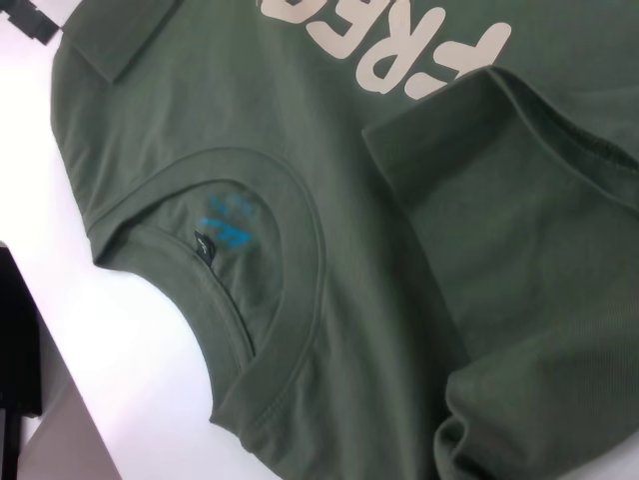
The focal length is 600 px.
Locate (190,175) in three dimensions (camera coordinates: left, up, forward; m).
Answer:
(0.078, 0.039, 0.351)

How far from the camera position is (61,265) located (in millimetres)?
399

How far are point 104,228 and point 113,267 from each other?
26 millimetres

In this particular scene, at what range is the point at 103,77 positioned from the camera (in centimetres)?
45.3

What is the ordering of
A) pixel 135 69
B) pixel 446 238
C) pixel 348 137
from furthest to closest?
pixel 135 69
pixel 348 137
pixel 446 238

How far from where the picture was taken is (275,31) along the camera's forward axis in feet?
1.186

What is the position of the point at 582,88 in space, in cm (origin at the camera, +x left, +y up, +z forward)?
(-10.5, 6.3, 24.8)

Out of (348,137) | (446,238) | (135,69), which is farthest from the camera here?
(135,69)

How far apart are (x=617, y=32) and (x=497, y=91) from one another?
51mm

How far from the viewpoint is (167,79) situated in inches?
16.11

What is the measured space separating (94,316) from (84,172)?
4.35 inches

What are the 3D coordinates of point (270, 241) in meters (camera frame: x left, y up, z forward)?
(0.028, 0.001, 0.310)

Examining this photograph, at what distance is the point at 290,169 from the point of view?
0.315 meters

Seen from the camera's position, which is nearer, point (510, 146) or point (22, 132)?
point (510, 146)

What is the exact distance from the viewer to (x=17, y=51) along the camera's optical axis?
560mm

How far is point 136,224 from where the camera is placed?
368 mm

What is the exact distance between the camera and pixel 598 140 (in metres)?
0.232

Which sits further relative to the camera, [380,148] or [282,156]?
[282,156]

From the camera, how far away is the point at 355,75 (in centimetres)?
31.7

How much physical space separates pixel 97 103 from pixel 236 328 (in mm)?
238

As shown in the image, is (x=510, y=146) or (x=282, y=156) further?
(x=282, y=156)

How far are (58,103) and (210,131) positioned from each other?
0.175m

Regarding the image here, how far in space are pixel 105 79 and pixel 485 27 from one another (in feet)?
0.952
